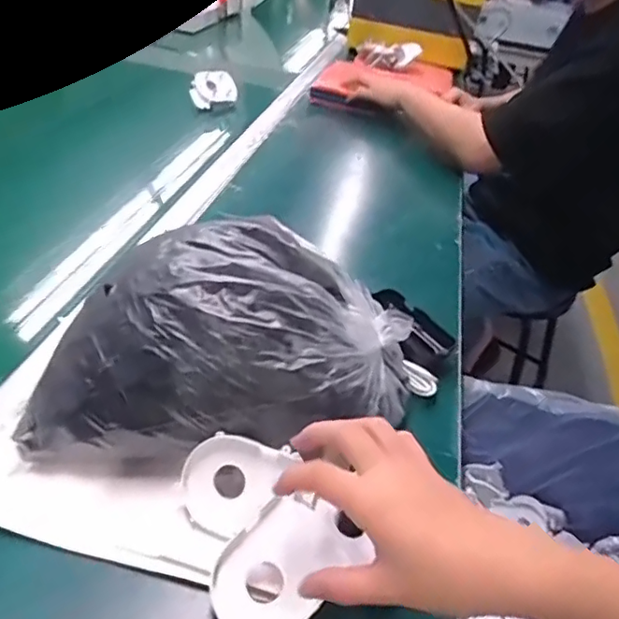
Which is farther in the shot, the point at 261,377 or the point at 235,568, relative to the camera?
the point at 261,377

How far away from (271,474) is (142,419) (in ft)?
0.323

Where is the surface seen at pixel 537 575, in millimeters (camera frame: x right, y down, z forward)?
(112, 130, 280)

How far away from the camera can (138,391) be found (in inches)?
15.71

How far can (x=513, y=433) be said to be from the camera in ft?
2.726

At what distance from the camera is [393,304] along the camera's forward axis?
2.055 ft

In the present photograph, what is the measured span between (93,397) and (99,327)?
0.161 ft

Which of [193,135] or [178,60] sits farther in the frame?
[178,60]

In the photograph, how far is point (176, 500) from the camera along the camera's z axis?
0.407 m

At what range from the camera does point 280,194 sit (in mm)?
1022

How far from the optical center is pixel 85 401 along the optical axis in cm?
39.9

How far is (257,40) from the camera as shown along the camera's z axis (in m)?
1.697

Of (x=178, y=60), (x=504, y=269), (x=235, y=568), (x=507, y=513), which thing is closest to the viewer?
(x=235, y=568)

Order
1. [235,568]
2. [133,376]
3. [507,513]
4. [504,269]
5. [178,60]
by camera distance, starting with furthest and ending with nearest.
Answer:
[178,60]
[504,269]
[507,513]
[133,376]
[235,568]

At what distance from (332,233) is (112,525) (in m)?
0.945

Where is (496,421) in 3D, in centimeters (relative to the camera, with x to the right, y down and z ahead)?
(27.0, 16.1, 82.4)

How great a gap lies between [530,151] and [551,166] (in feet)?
0.241

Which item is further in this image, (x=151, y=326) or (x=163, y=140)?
(x=163, y=140)

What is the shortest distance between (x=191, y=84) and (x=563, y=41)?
720 mm

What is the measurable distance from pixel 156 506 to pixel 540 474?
2.175 feet

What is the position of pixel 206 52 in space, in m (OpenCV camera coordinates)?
(-0.304, -0.755, 1.682)

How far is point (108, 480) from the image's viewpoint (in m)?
0.422

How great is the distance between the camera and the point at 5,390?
47.4cm
